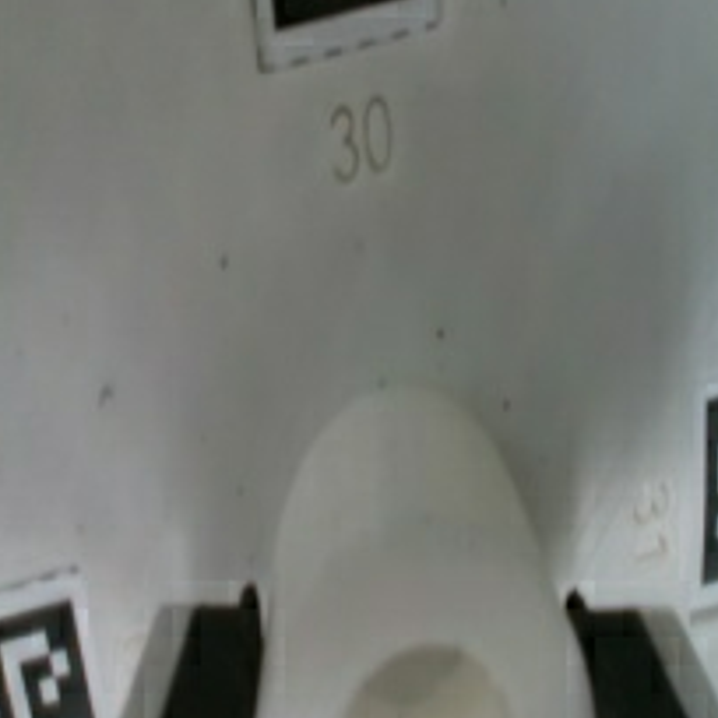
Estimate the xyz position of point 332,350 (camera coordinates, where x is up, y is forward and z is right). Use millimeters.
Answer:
(1, 91, -4)

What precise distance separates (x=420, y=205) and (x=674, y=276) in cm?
4.2

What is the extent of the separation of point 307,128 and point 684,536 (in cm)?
7.6

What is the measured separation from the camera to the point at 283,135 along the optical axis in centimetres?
8.5

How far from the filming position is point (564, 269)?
0.089 m

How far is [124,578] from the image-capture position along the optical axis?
0.314 ft

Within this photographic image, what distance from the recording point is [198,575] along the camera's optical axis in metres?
0.096

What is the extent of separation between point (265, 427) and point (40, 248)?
37mm

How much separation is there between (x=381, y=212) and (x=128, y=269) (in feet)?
0.130

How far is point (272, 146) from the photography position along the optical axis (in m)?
0.085

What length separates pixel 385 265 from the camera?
89mm

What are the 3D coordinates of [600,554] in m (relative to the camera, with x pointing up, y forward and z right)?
(-0.019, 0.098, 0.043)

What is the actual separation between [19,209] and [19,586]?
0.118 ft

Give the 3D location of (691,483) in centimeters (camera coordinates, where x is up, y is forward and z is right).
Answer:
(-1.2, 9.6, 5.8)

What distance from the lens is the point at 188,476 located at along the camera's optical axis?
0.093m

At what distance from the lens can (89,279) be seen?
87 mm

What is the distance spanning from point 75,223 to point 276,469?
0.122ft

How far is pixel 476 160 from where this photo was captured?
86 mm
